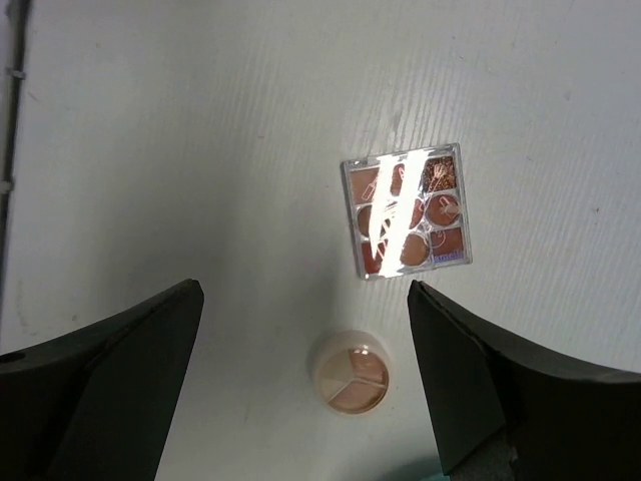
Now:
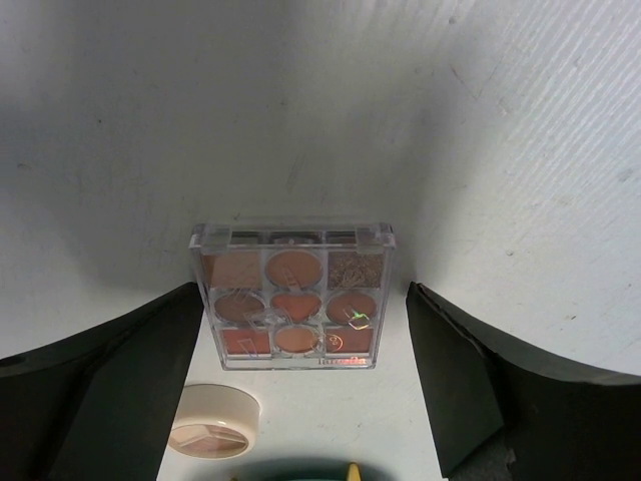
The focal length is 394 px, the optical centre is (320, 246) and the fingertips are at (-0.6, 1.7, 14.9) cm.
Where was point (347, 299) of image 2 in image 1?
[439, 201]
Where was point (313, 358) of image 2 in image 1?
[427, 266]
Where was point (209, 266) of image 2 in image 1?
[354, 181]
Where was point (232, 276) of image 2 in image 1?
[367, 189]
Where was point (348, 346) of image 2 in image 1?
[448, 244]
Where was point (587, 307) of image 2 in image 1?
[603, 198]
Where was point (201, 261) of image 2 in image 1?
[349, 179]
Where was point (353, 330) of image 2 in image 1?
[448, 229]
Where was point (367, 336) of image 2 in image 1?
[458, 234]
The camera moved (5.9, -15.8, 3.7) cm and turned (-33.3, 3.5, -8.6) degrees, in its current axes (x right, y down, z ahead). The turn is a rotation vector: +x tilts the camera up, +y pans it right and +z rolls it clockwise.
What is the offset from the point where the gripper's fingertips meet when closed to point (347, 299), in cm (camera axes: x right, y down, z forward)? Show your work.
Match in image 1: (439, 201)
Lens distortion: small
Without the rotation = (439, 201) rotated by (33.3, -3.5, 8.6) degrees = (468, -52)
Shift in y = -52 - 299 = -351 px
Pixels from centre = -52 - 246 = -298 px
Depth = (focal length · move down - pixels from centre · move ahead) / shift = (394 · (-15.8) - (-298) · 3.7) / (-351) = (-6225.2 - (-1102.6)) / (-351) = -5122.6 / (-351) = 14.6 cm
Right of the camera = (x - centre x) · depth / focal length = (347 - 320) · 14.6 / 394 = 1.0 cm
Down from the camera = (y - centre y) · depth / focal length = (299 - 246) · 14.6 / 394 = 2.0 cm
Offset = (right, down, depth) - fingertips = (1.0, 2.0, 14.6) - (-0.6, 1.7, 14.9) = (1.6, 0.3, -0.3) cm
Would closing now pinch that exact spot? yes
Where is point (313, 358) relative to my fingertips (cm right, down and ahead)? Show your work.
Match in image 1: (427, 266)
Lens distortion: small
Without the rotation = (427, 266) rotated by (33.3, -3.5, 8.6) degrees = (429, 35)
Shift in y = 35 - 358 = -323 px
Pixels from centre = 35 - 246 = -211 px
Depth = (focal length · move down - pixels from centre · move ahead) / shift = (394 · (-15.8) - (-211) · 3.7) / (-323) = (-6225.2 - (-780.7)) / (-323) = -5444.5 / (-323) = 16.9 cm
Right of the camera = (x - centre x) · depth / focal length = (313 - 320) · 16.9 / 394 = -0.3 cm
Down from the camera = (y - centre y) · depth / focal length = (358 - 246) · 16.9 / 394 = 4.8 cm
Offset = (right, down, depth) - fingertips = (-0.3, 4.8, 16.9) - (-0.6, 1.7, 14.9) = (0.3, 3.1, 2.0) cm
Would closing now pinch that exact spot? no
